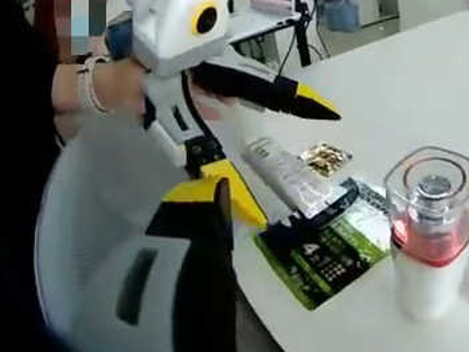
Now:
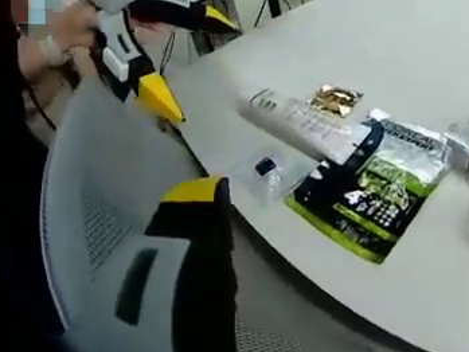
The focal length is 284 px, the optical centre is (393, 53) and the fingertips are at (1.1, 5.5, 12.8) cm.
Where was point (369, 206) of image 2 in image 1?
[320, 260]
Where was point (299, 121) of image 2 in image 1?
[283, 172]
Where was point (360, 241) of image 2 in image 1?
[303, 287]
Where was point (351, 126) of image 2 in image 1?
[331, 185]
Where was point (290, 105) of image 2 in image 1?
[280, 157]
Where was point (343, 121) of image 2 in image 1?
[324, 179]
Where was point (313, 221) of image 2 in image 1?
[271, 260]
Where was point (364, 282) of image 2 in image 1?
[294, 322]
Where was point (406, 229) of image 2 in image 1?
[345, 287]
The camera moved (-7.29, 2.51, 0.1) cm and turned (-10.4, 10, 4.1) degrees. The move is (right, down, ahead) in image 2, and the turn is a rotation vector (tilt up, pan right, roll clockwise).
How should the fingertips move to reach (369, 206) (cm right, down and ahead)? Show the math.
In image 1: (320, 260)
Lens distortion: too large to triangulate
Estimated depth: about 22.8 cm
Right of the camera: about -2.2 cm
Down from the camera: about 13.8 cm
Offset = (right, down, depth) - fingertips = (-2.2, 13.8, 22.8) - (1.1, 5.5, 12.8) = (-3.3, 8.3, 10.0) cm
If I closed now, would that point be between the fingertips? no
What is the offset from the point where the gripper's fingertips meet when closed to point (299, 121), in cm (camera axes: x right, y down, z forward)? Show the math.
In image 1: (283, 172)
Lens distortion: too large to triangulate
Estimated depth: about 30.3 cm
Right of the camera: about -10.7 cm
Down from the camera: about 7.8 cm
Offset = (right, down, depth) - fingertips = (-10.7, 7.8, 30.3) - (1.1, 5.5, 12.8) = (-11.8, 2.3, 17.5) cm
If I closed now, would that point be between the fingertips? no
